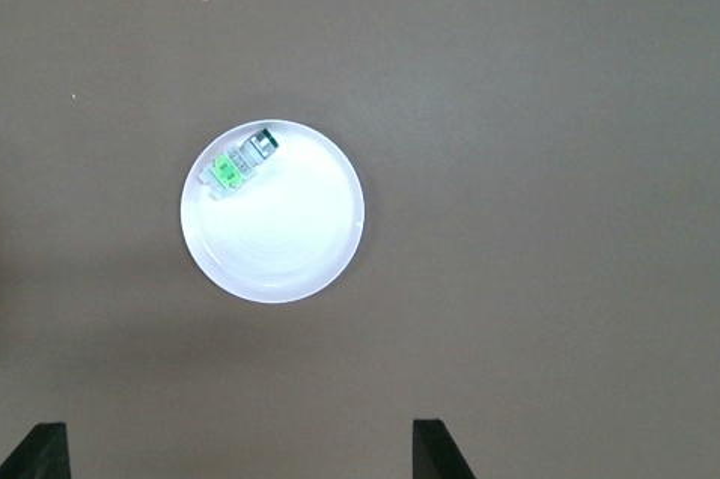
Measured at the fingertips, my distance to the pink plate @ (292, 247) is 44.0 centimeters.
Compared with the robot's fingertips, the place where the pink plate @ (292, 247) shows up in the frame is higher.
